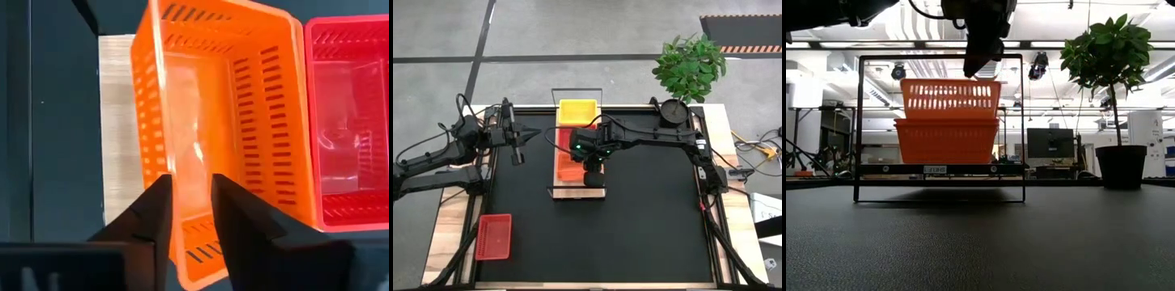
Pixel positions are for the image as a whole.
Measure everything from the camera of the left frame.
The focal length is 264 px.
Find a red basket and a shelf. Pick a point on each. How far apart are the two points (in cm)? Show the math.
Red basket: pixel (357, 121), depth ≈ 26.3 cm
Shelf: pixel (114, 128), depth ≈ 25.5 cm
Offset in the image plane ≈ 24.2 cm
Depth offset = 26.3 - 25.5 = 0.8 cm
Straight-line distance = sqrt(offset in the image plane^2 + depth offset^2) = sqrt(24.2^2 + 0.8^2) = 24.2 cm
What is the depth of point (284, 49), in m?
0.189
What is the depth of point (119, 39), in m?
0.257
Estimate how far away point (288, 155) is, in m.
0.200
